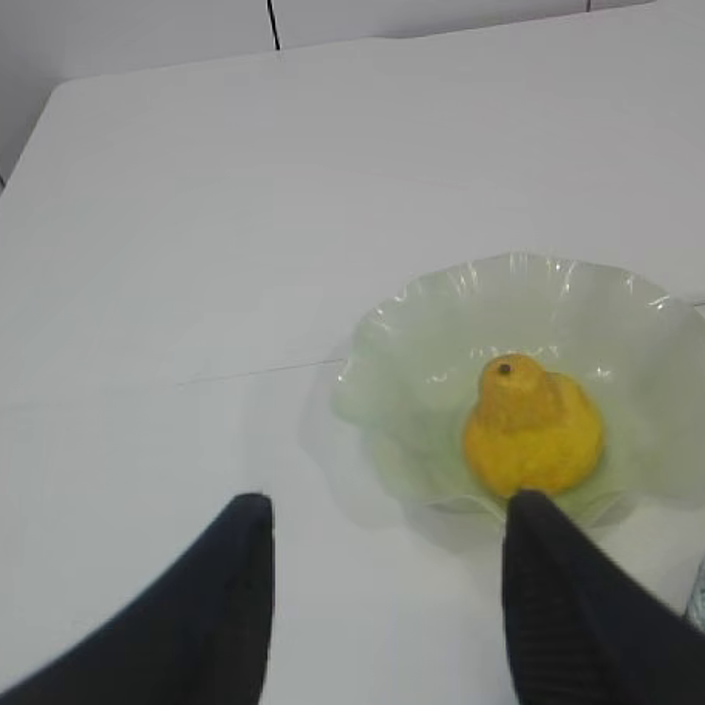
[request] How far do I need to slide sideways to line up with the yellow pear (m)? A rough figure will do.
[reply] right: 0.08 m
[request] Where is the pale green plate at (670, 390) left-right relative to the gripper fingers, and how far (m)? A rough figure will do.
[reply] right: 0.17 m
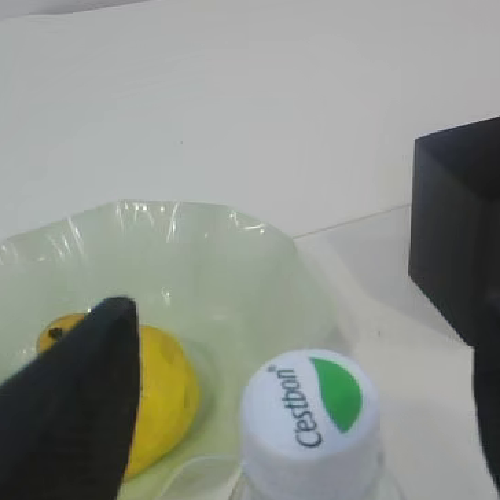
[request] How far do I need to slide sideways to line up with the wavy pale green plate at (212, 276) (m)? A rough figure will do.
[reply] left: 0.05 m
